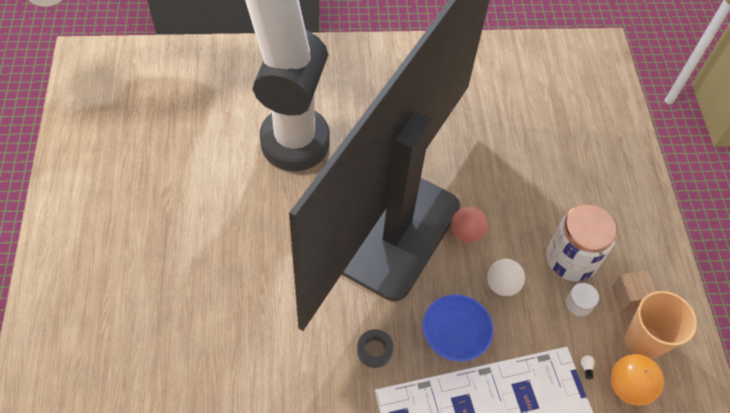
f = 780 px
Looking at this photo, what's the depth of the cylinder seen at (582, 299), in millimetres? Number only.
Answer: 1168
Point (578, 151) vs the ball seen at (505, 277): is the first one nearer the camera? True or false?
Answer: False.
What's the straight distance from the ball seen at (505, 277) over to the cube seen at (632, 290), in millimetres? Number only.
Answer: 192
